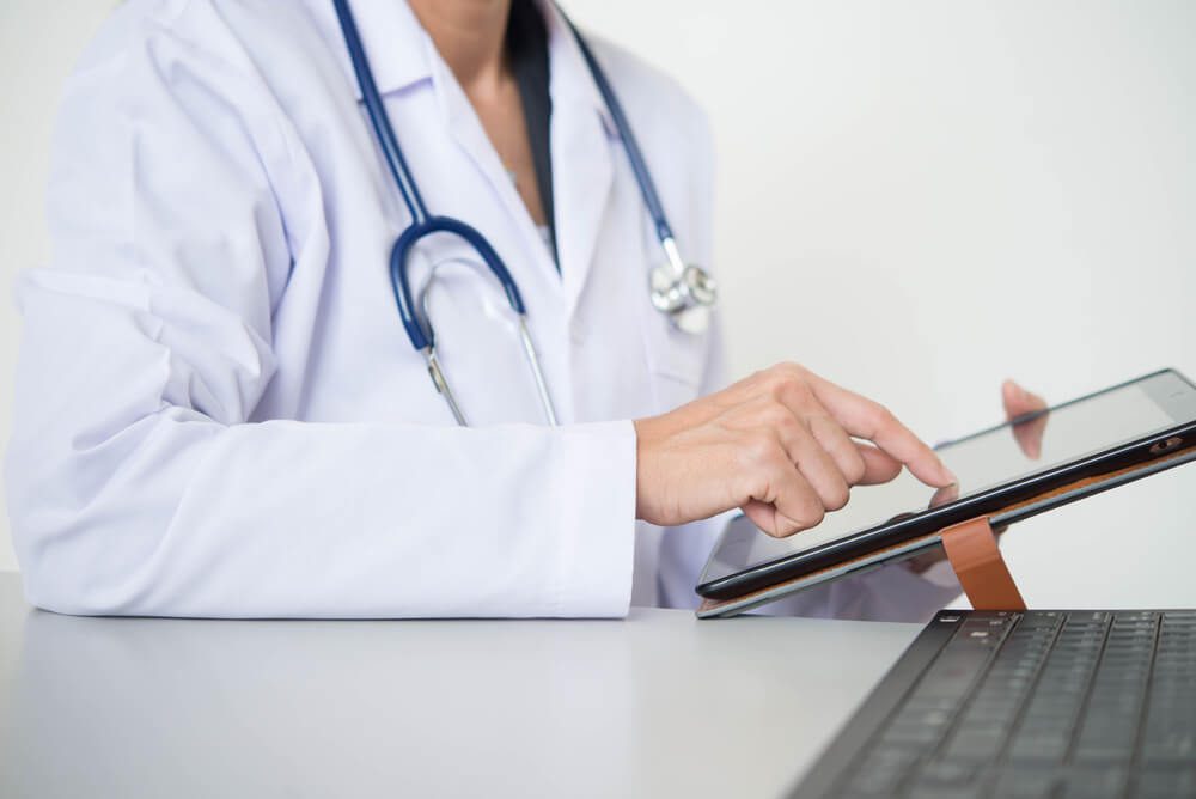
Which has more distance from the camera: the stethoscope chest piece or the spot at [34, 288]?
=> the stethoscope chest piece
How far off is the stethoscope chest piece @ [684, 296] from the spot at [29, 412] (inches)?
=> approx. 16.9 inches
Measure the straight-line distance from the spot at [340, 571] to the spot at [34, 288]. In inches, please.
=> approx. 8.2 inches
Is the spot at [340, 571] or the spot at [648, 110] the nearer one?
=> the spot at [340, 571]
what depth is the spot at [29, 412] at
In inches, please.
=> approx. 28.8 inches
